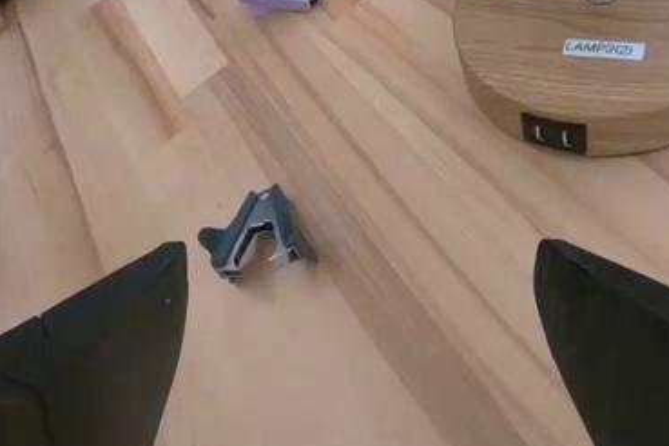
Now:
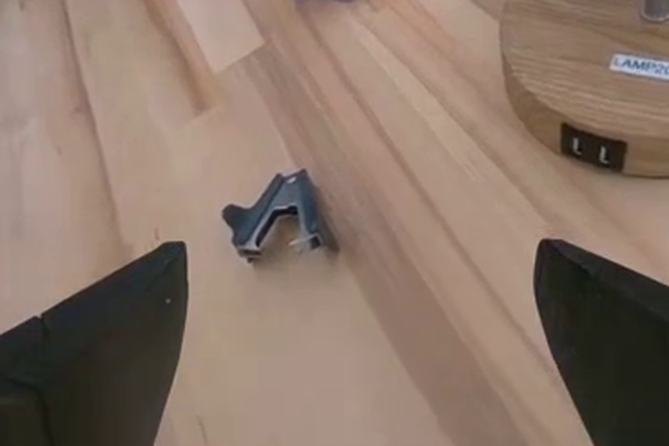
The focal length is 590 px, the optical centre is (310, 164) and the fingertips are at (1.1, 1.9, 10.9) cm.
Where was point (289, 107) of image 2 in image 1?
[256, 124]
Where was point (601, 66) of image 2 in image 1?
[554, 52]
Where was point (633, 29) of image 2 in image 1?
[581, 13]
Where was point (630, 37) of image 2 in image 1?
[579, 21]
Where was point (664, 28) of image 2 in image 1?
[610, 8]
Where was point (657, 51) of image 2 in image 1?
[606, 32]
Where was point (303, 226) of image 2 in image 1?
[280, 241]
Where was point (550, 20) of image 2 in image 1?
[501, 12]
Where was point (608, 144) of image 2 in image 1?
[568, 128]
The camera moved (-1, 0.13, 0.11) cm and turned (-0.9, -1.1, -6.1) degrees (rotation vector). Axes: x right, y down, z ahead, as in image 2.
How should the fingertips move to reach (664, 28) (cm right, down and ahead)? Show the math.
Match in image 1: (610, 8)
Lens distortion: small
Without the rotation = (610, 8) rotated by (0.9, 1.1, 6.1) degrees = (641, 30)
Disparity in x = 641 - 664 = -23 px
Pixels from centre = 641 - 310 = 331 px
Depth = (focal length * move right - pixels from centre * move ahead) / disparity = (590 * (-1) - 331 * 0.11) / (-23) = (-590 - 36.41) / (-23) = -626.41 / (-23) = 27.2 cm
Right of the camera ≈ 16.5 cm
Down from the camera ≈ -6.4 cm
Offset = (right, down, depth) - fingertips = (16.5, -6.4, 27.2) - (1.1, 1.9, 10.9) = (15.4, -8.3, 16.3) cm
Between the fingers? no
